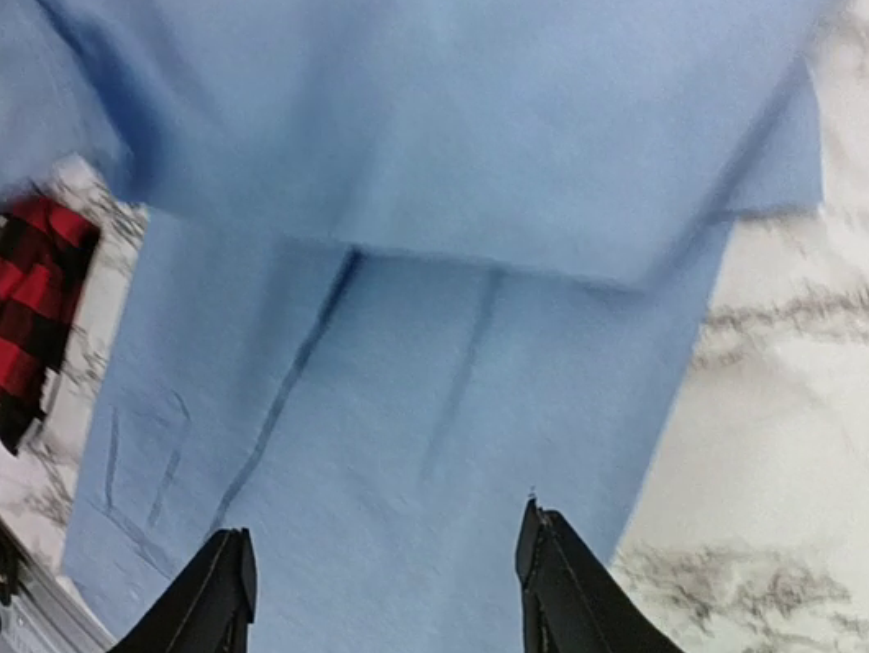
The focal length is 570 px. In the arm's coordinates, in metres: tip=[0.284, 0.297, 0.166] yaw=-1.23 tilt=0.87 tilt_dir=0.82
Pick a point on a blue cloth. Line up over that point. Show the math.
Blue cloth: pixel (341, 45)
Going straight down, the gripper lands at: (543, 480)
Offset right in the image ≈ -0.033 m
Offset up in the image ≈ 0.153 m
Image right, in the arm's axes = (cos(yaw), sin(yaw)) = (cos(-1.23), sin(-1.23)) = (0.334, -0.942)
Image up, in the arm's axes = (-sin(yaw), cos(yaw)) = (0.942, 0.334)
Move = offset right * image right + offset up * image up = -0.033 * (0.334, -0.942) + 0.153 * (0.942, 0.334) = (0.133, 0.082) m
Target = tip + move = (0.284, 0.297) + (0.133, 0.082) = (0.417, 0.379) m
Length of the move = sqrt(0.133^2 + 0.082^2) = 0.156 m
Already lined up (within 0.02 m)? 0.156 >= 0.02, so no
